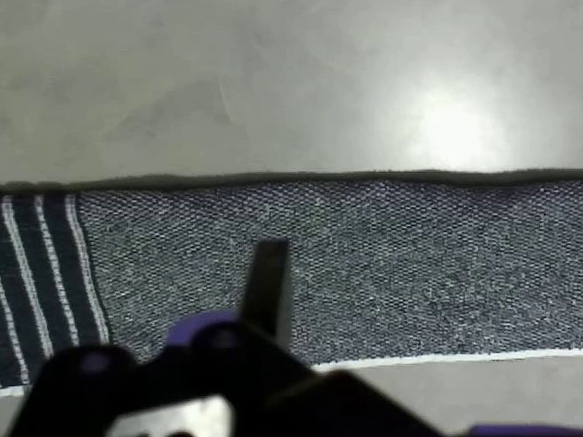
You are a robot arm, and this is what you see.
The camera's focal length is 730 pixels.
The estimated depth of pixel 164,132 from the camera is 46.2 cm.
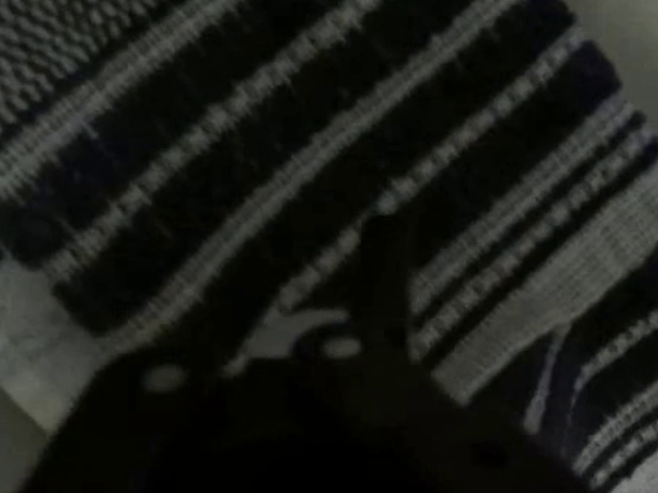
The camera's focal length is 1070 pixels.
The estimated depth of pixel 26,349 from the camera is 22.2 cm.
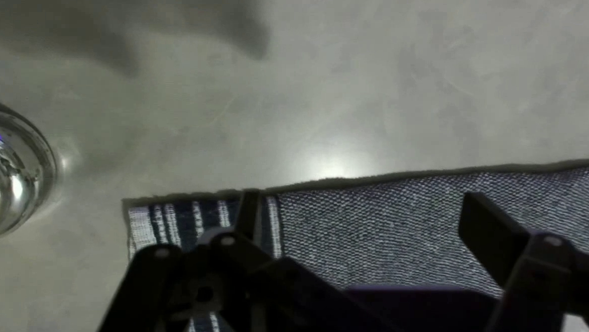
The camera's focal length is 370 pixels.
The estimated depth of pixel 148,26 from the camera is 24.7 cm.
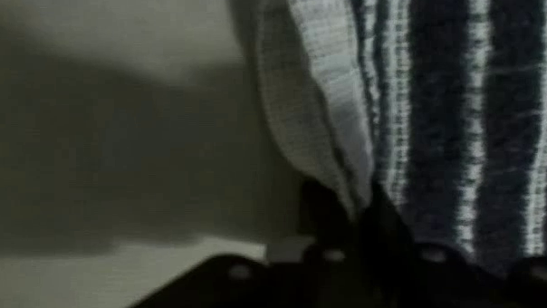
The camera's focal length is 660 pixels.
The estimated depth of pixel 351,62 from the camera is 14.8 cm.
